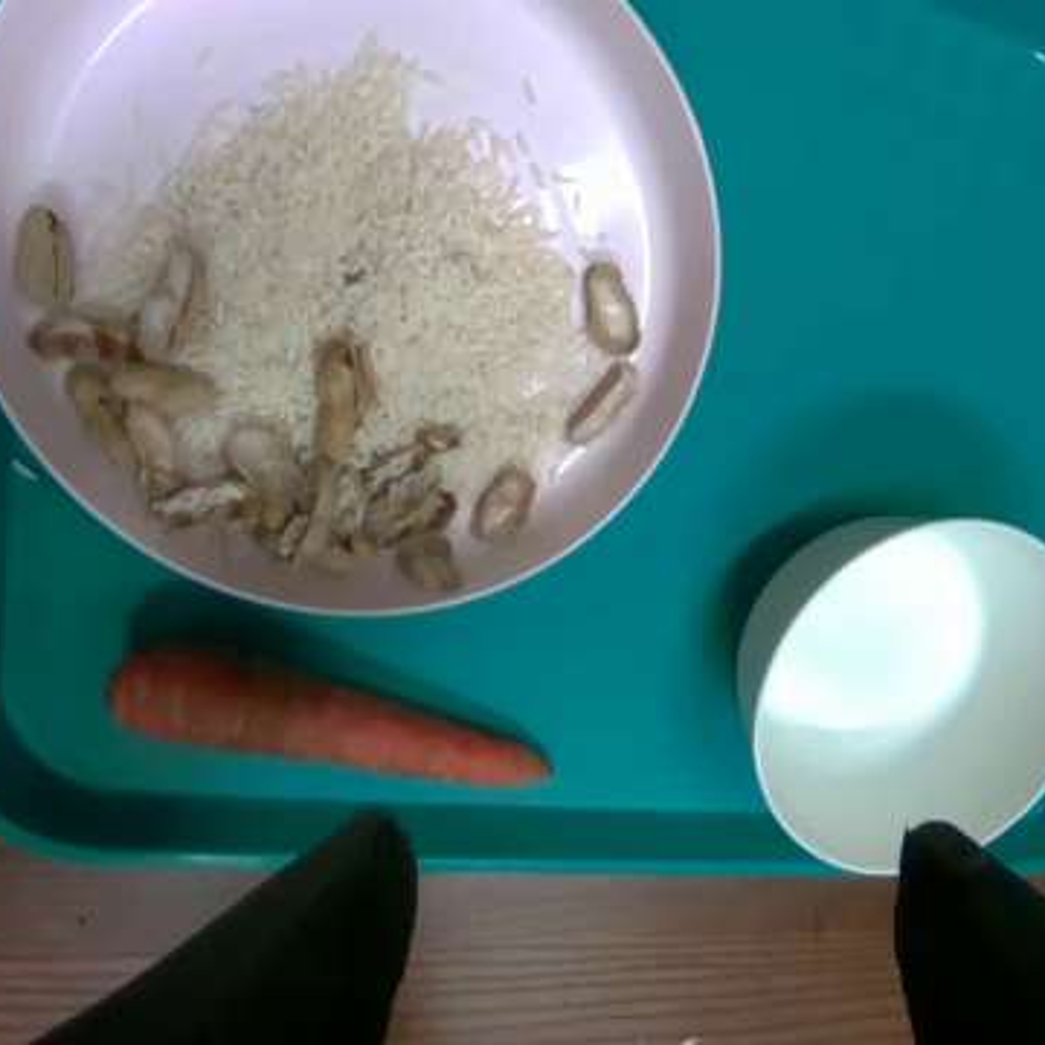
Question: Does the carrot fit in 0.043 metres of space side to side?
Answer: yes

Question: The carrot — real length?
Answer: about 0.116 metres

